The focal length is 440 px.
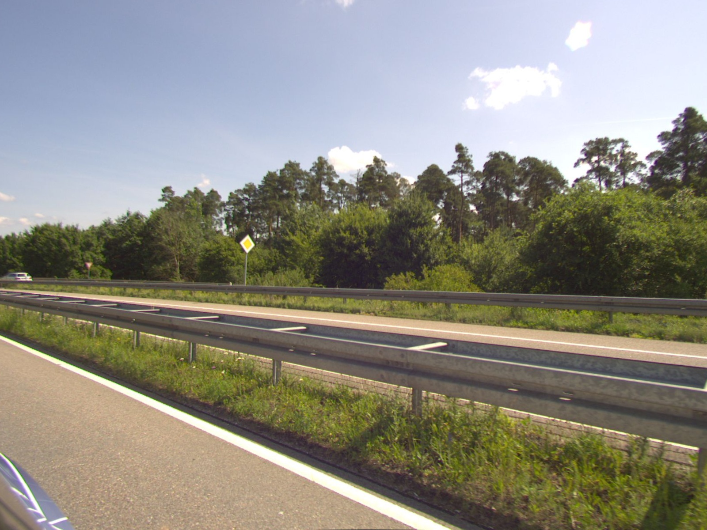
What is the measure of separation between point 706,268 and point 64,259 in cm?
7090

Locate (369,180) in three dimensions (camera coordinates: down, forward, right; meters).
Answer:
(-11.45, 61.73, 2.32)

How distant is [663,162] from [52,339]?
4959 cm

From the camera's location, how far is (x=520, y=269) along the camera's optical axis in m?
33.5

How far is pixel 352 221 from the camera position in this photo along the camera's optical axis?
1494 inches

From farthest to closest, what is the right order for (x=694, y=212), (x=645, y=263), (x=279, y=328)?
(x=694, y=212)
(x=645, y=263)
(x=279, y=328)

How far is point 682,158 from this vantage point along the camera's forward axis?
40036 millimetres

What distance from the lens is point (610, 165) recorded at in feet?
161

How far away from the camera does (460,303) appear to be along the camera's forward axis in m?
11.3

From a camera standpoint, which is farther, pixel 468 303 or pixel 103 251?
pixel 103 251

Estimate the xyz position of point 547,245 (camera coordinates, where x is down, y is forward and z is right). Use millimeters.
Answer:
(-1250, 29199, 13078)

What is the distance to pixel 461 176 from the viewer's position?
59.9 m

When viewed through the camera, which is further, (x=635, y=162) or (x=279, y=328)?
(x=635, y=162)

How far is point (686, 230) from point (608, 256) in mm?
4547

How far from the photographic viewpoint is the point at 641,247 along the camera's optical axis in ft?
83.4

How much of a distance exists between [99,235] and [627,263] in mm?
69870

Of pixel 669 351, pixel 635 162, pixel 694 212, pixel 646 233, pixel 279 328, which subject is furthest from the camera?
pixel 635 162

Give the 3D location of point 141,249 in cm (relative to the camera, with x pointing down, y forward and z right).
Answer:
(-228, 6721, -3162)

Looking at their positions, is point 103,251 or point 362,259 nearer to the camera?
point 362,259

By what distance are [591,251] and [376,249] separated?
49.5 feet

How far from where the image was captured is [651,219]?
26.7 metres

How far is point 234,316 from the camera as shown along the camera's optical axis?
14150mm

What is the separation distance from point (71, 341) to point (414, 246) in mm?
26456
